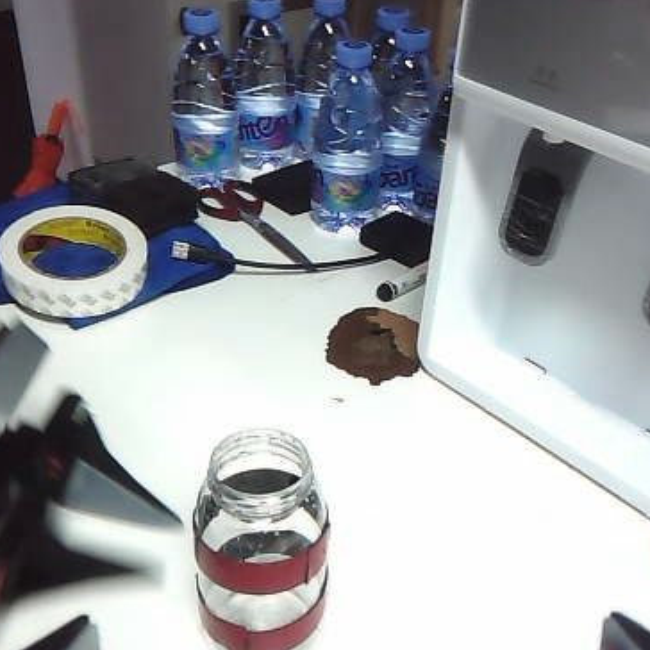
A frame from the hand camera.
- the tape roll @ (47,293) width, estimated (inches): 4.3
